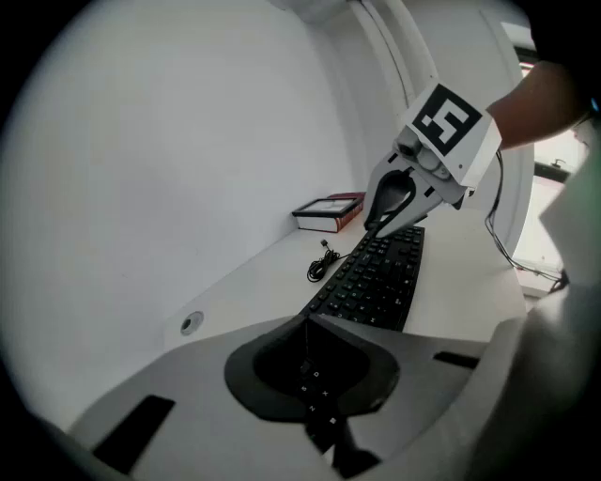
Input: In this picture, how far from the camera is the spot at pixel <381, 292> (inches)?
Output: 6.9
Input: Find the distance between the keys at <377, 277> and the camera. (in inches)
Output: 7.9
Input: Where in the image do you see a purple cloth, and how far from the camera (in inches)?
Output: Can't see any purple cloth
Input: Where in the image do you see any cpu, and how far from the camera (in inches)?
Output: Not in frame
